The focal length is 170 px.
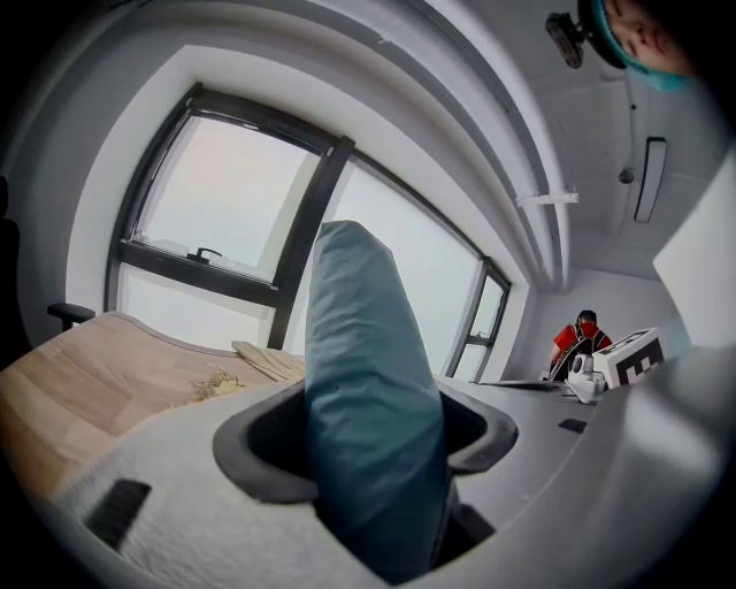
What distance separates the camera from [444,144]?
743 millimetres

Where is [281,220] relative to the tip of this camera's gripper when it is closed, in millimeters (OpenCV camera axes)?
(-439, -414, 660)

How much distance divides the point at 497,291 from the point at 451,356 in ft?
3.78

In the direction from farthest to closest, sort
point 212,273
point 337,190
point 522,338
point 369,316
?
point 522,338 → point 337,190 → point 212,273 → point 369,316

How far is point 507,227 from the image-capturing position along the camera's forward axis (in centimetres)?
125.4

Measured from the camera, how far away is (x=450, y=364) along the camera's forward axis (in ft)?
5.45

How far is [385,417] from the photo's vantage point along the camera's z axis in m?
0.06

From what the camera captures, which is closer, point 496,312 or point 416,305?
point 416,305

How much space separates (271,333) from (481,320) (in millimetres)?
2174

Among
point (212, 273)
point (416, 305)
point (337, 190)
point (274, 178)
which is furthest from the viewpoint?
point (416, 305)

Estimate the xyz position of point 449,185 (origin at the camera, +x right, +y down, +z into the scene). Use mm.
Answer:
(475, -633, 876)

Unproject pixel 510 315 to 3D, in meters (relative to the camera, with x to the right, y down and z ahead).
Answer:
(1.969, 0.317, 2.018)

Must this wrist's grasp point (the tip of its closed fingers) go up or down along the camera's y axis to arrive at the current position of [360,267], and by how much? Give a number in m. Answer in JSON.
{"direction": "up", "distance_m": 0.069}

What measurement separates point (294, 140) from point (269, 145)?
0.437ft

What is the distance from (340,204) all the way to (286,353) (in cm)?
80.2

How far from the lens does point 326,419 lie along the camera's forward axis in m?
0.07

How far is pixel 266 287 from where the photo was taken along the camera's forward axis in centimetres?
73.4

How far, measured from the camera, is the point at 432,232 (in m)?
1.28

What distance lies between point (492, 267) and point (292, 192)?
2.02 m

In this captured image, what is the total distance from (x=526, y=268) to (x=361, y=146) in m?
2.23

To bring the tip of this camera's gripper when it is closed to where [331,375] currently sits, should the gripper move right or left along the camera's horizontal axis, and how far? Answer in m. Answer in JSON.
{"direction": "left", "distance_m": 0.025}

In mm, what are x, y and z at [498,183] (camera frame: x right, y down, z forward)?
(902, -762, 920)

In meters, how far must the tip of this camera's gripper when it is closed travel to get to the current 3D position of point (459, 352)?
1.88

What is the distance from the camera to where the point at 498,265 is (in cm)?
170.2

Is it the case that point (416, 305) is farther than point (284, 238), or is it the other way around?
point (416, 305)

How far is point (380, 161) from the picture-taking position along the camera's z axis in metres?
0.88
